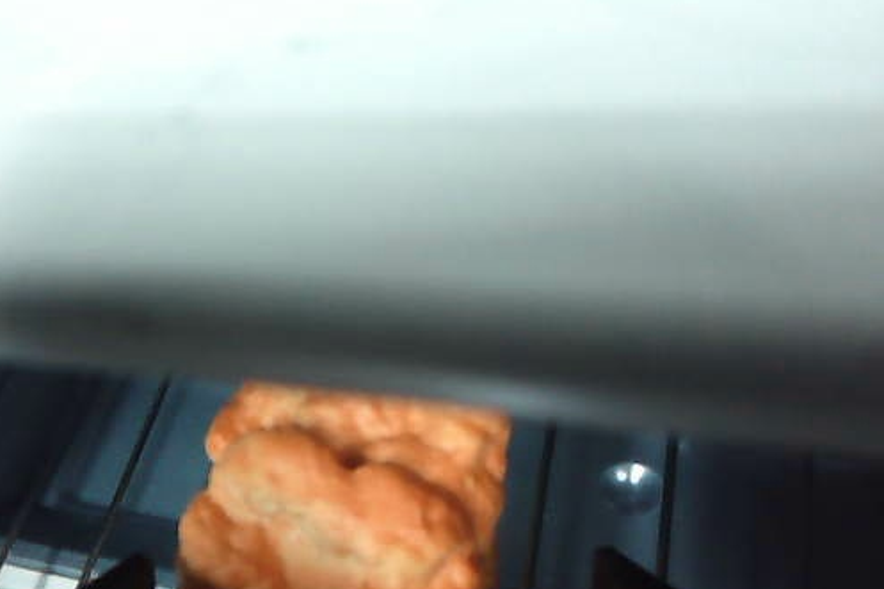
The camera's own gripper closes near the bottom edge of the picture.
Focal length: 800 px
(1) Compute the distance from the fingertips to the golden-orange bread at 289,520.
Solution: 1.9cm
